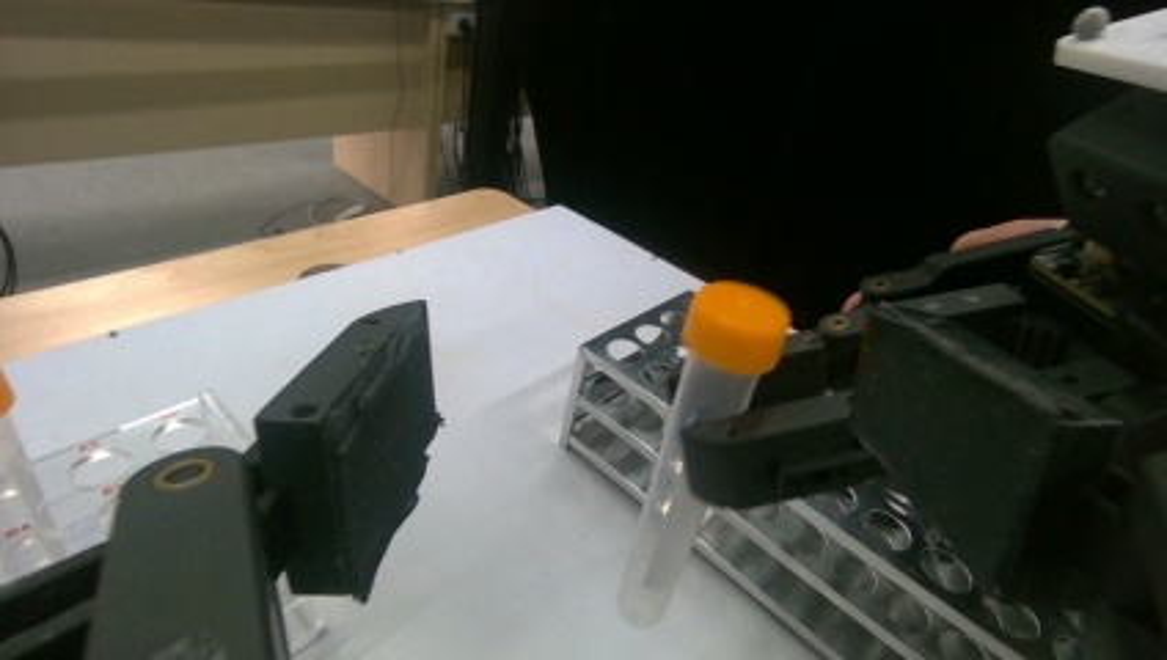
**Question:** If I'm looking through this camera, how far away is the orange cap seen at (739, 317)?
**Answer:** 122 millimetres

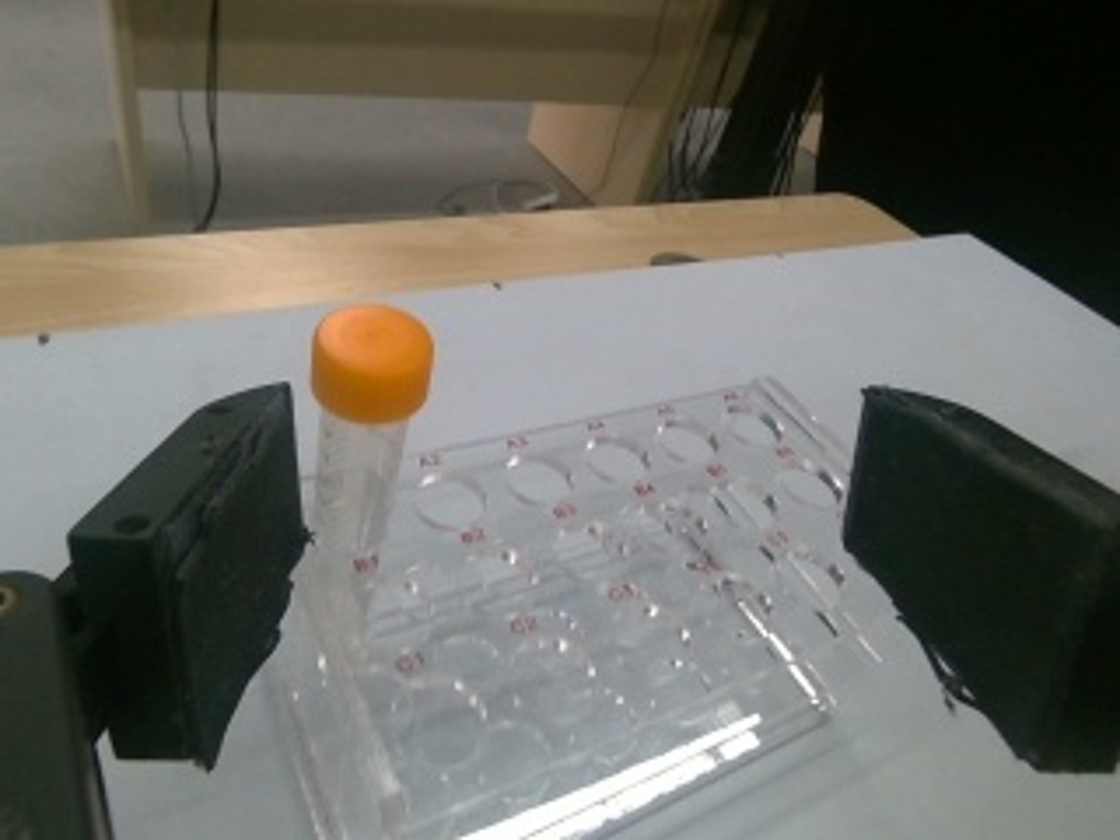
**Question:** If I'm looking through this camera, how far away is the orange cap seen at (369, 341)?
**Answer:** 129 millimetres

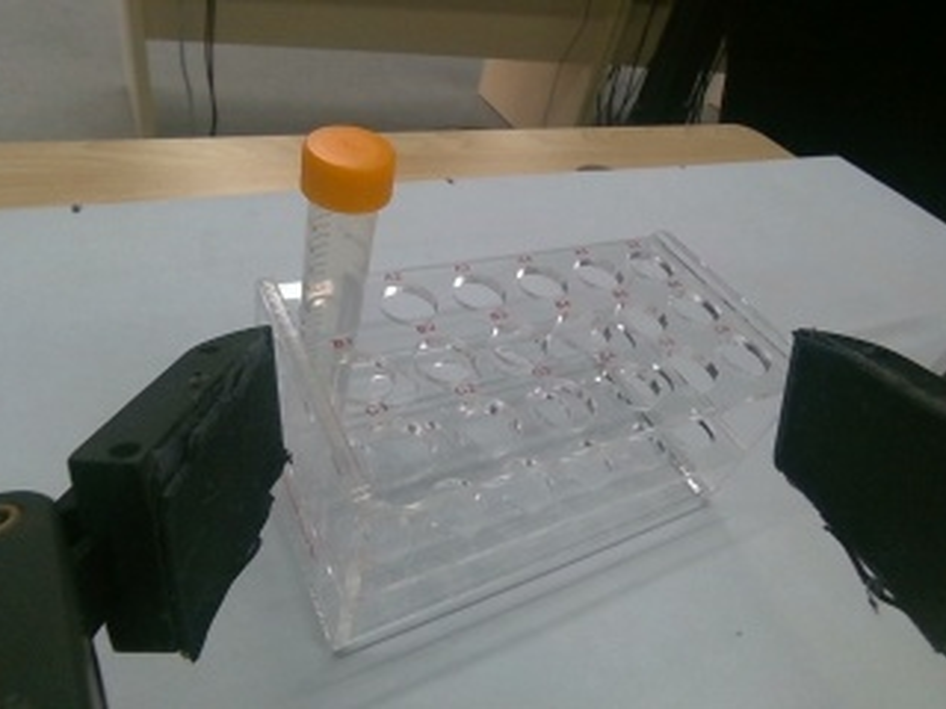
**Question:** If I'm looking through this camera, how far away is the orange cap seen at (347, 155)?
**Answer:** 139 millimetres

